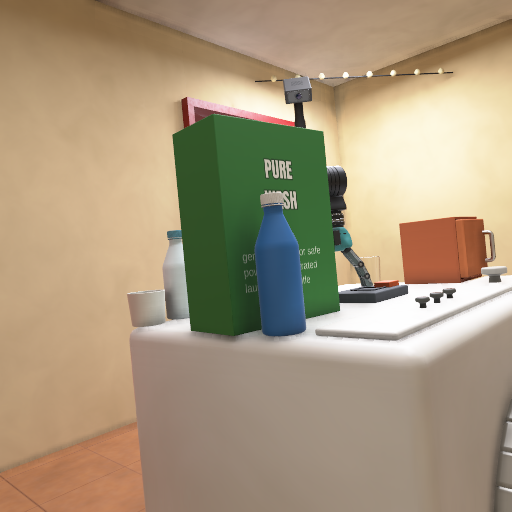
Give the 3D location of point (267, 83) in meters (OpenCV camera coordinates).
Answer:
(0.103, -1.545, 4.089)

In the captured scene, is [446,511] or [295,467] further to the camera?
[295,467]

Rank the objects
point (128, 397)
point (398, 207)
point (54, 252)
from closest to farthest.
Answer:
point (54, 252), point (128, 397), point (398, 207)

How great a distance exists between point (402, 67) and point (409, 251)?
3.632 metres

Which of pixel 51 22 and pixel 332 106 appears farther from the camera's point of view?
pixel 332 106

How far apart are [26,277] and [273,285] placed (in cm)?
221.8

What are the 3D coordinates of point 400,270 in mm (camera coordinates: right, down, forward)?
(1422, 143, 4491)

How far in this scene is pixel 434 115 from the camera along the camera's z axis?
13.672 feet

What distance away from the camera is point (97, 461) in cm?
236.6

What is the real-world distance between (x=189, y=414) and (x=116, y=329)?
2.183m

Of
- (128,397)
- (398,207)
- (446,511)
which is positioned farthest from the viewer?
(398,207)

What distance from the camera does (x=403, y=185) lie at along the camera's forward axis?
4.413 metres

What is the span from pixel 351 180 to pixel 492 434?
169.37 inches

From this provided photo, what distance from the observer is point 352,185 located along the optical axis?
4.795m

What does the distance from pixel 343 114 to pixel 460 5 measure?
1.576 m

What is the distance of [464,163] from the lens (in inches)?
158.13

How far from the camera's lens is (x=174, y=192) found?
3.261m

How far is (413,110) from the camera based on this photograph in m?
4.297

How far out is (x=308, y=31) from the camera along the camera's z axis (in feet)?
11.778

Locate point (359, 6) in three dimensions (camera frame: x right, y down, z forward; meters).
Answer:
(0.745, -1.796, 3.287)

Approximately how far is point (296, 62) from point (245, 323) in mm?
3907

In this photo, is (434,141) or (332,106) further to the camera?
(332,106)

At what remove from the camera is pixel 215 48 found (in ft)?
11.978
